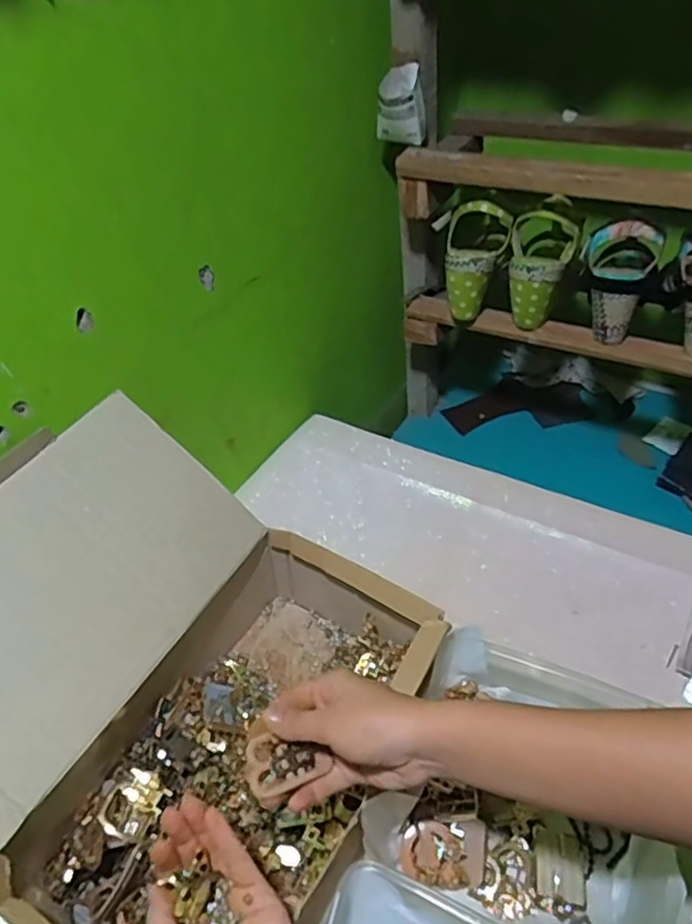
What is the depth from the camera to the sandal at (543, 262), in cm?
80.2
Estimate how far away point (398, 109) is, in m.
0.759
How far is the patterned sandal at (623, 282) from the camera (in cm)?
76.2
